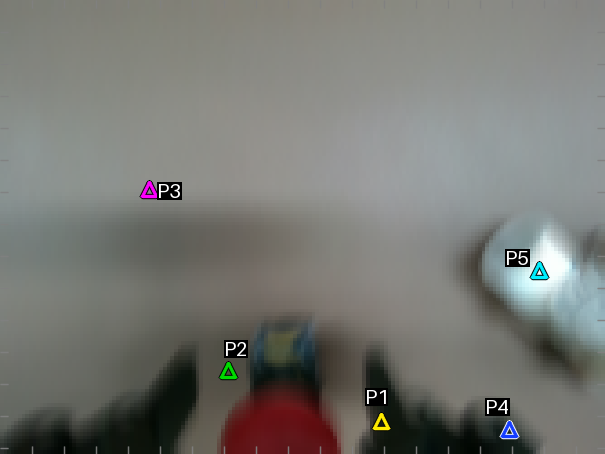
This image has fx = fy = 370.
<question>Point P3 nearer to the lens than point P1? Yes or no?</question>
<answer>no</answer>
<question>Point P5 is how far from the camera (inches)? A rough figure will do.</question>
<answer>6</answer>
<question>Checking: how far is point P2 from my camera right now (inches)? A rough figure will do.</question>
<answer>8</answer>
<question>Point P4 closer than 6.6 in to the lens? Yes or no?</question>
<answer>yes</answer>
